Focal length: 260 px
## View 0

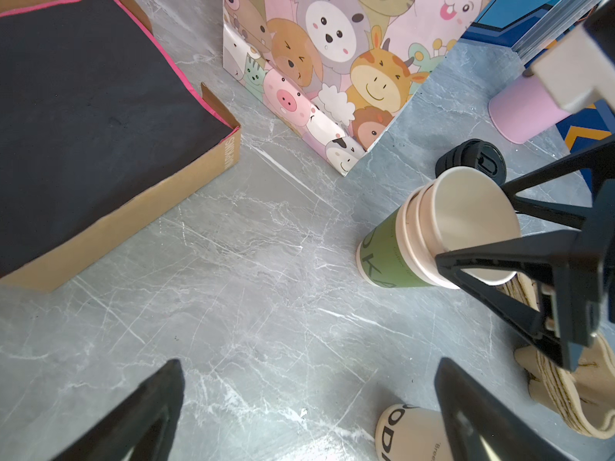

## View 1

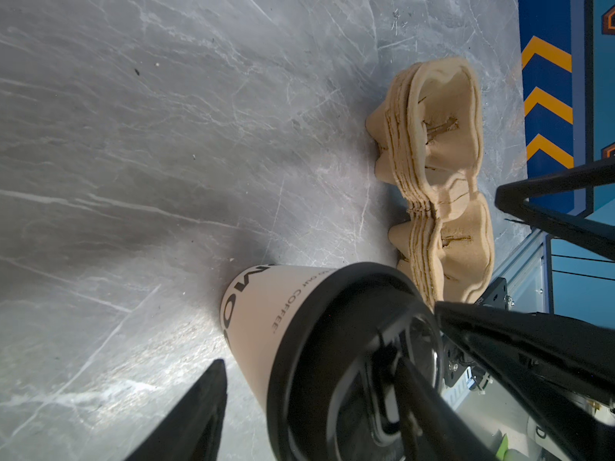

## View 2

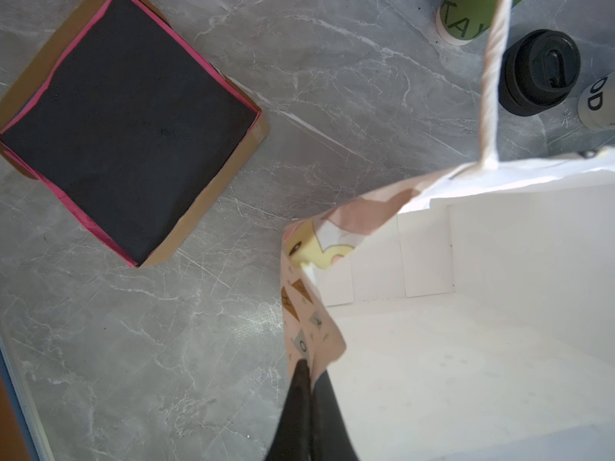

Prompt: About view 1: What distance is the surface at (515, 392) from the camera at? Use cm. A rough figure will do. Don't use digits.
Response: ten centimetres

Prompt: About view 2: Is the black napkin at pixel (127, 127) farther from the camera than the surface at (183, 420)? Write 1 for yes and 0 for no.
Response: 0

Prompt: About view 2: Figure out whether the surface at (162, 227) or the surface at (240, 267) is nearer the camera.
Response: the surface at (162, 227)

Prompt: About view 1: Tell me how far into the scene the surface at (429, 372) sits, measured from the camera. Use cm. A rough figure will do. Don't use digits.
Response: eleven centimetres

